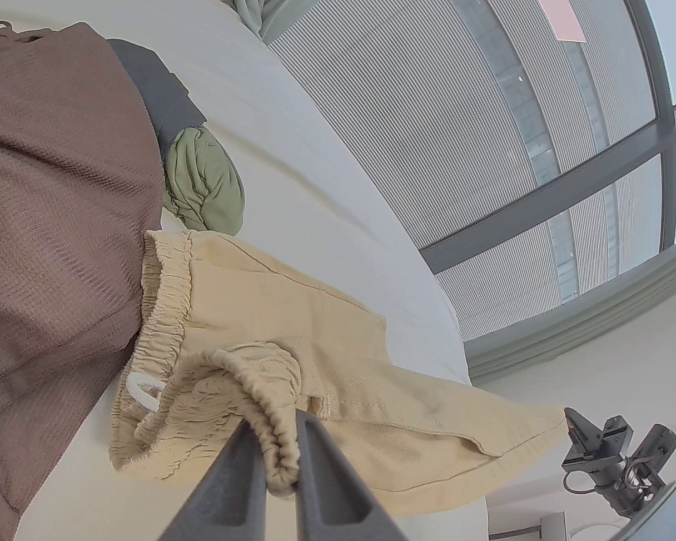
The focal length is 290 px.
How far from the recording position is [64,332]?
0.334ft

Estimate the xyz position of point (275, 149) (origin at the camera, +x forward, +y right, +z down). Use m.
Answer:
(0.481, -0.106, -0.217)

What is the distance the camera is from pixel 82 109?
5.03 inches

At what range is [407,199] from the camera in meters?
1.447

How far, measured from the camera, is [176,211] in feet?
0.815

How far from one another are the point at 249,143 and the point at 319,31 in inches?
35.99

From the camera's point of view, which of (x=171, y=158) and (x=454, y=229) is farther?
(x=454, y=229)

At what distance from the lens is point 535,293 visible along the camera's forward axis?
65.90 inches

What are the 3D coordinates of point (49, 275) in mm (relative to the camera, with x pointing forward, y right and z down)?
(100, -144, 3)

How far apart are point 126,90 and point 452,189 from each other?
4.796 feet

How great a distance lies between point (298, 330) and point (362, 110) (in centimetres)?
114.2

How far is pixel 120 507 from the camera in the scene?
4.39 inches

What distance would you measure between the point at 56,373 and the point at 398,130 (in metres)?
1.372

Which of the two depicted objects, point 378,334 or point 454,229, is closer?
point 378,334

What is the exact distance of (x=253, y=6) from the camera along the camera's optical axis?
2.385ft

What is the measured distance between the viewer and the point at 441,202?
145.3 centimetres

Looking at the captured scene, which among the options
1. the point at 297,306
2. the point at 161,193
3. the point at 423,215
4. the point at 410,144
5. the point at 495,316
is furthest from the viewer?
the point at 495,316

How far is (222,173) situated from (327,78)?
105.8cm

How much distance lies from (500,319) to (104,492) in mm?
2089

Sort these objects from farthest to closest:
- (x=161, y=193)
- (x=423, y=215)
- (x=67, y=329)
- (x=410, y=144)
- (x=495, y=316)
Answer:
(x=495, y=316), (x=423, y=215), (x=410, y=144), (x=161, y=193), (x=67, y=329)

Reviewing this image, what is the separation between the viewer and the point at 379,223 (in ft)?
2.933

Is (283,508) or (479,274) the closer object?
(283,508)

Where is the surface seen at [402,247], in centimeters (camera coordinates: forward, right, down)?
(109.2, 24.4, -8.7)
